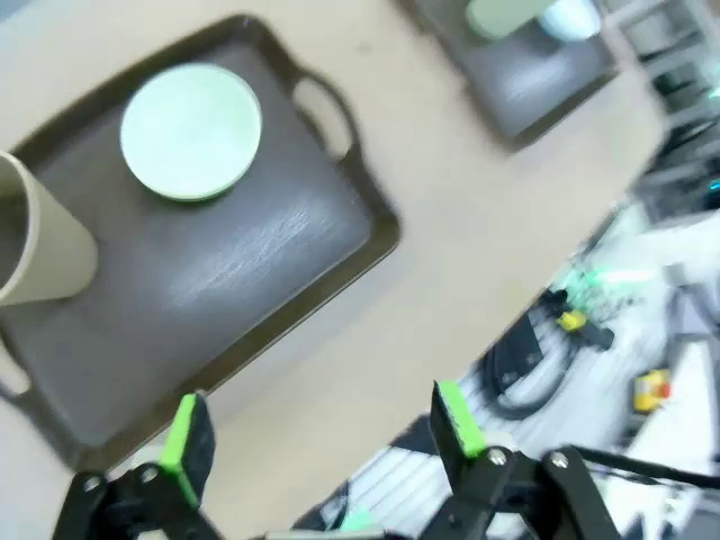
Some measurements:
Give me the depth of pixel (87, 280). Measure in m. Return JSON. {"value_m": 0.296}
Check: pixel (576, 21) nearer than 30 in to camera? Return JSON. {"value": true}
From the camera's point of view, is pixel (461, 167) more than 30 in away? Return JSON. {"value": false}
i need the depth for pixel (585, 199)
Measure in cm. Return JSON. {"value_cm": 51.7}
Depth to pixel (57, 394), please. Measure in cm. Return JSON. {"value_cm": 28.8}
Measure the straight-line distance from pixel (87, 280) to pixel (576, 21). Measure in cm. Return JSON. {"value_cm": 70.6}
